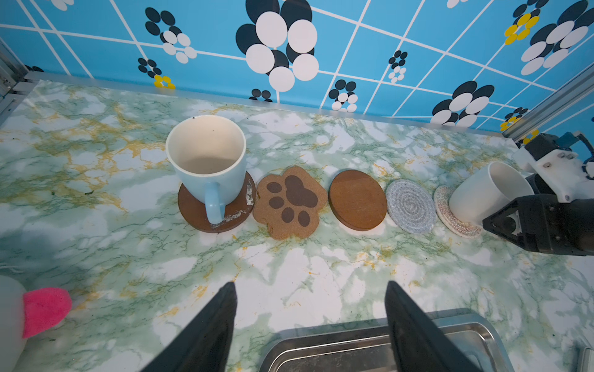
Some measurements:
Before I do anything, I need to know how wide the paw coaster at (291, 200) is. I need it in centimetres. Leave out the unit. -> 12.1
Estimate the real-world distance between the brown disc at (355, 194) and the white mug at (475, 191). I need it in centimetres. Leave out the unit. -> 20.0
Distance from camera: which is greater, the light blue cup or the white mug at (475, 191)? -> white mug
